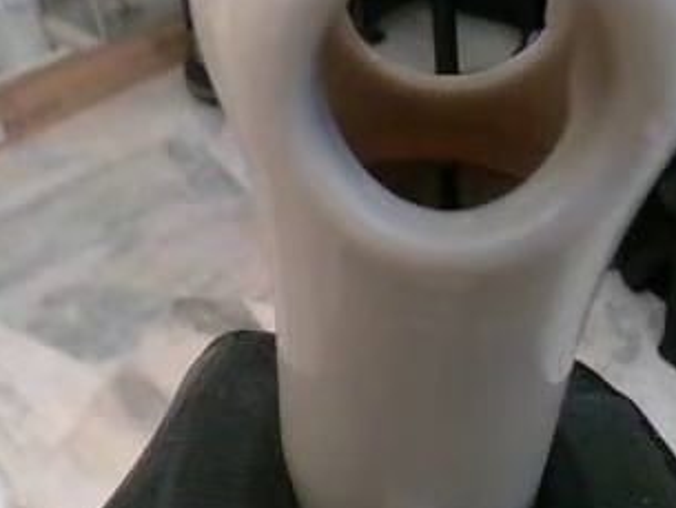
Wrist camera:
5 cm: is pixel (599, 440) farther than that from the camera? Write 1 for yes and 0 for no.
1
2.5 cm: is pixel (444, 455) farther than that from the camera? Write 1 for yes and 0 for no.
1
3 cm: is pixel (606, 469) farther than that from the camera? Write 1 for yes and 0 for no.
1
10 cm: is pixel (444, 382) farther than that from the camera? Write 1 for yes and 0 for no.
0
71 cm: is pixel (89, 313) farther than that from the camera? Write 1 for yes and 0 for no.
1
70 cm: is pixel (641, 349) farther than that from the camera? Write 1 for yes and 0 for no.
1
